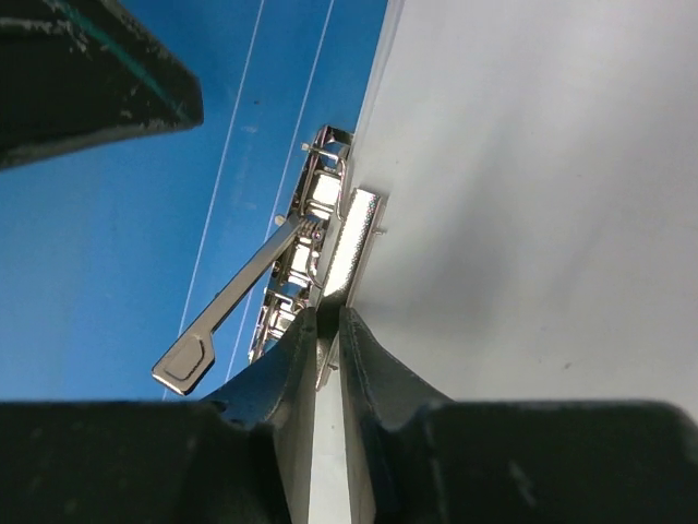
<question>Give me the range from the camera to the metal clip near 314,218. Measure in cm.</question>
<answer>14.9 cm</answer>
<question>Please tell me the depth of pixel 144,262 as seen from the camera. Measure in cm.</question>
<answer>16.6 cm</answer>
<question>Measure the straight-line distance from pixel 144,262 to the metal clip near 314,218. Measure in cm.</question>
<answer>6.6 cm</answer>
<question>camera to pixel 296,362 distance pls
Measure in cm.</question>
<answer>9.6 cm</answer>
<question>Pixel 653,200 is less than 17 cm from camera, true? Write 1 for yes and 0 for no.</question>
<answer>1</answer>
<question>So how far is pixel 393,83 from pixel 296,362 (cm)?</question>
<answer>8.9 cm</answer>
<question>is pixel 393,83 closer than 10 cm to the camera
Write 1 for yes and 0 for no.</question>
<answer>0</answer>
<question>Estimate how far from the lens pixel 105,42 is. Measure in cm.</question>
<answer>9.9 cm</answer>
